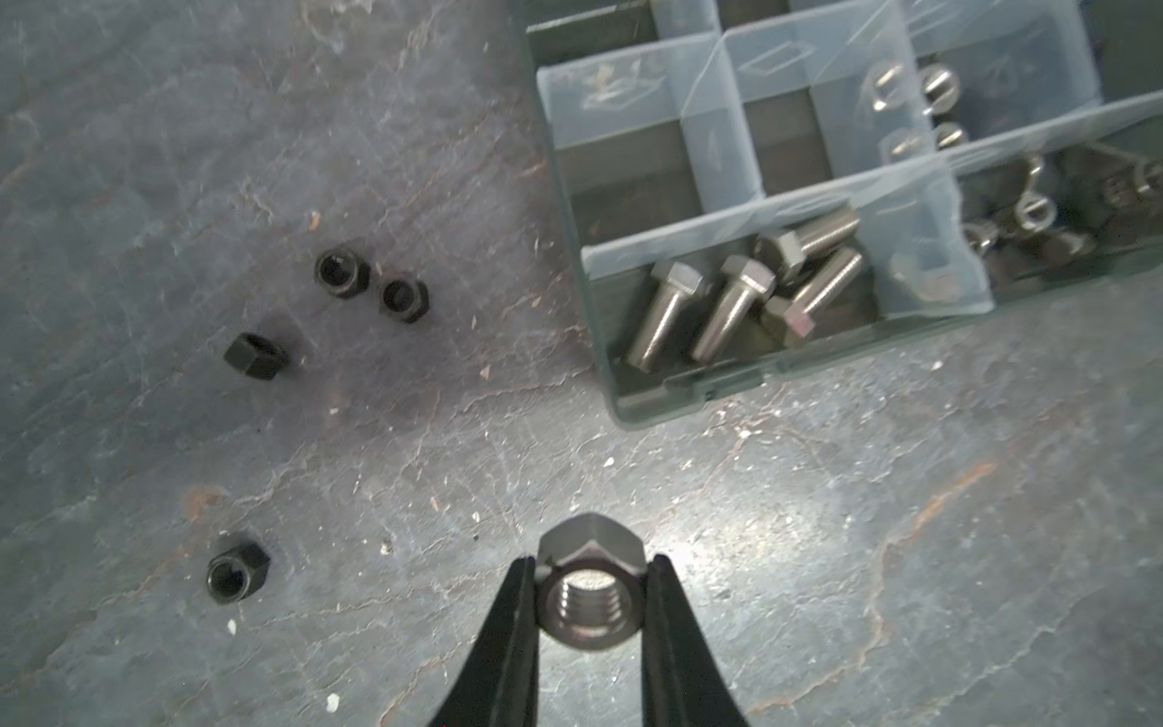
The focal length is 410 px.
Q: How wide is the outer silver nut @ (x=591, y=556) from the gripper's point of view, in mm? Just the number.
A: 23
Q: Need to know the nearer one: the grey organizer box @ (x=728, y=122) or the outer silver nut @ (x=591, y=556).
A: outer silver nut
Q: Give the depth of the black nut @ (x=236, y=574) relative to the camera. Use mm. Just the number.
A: 195
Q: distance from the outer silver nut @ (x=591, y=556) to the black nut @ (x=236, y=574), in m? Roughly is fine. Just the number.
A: 0.21
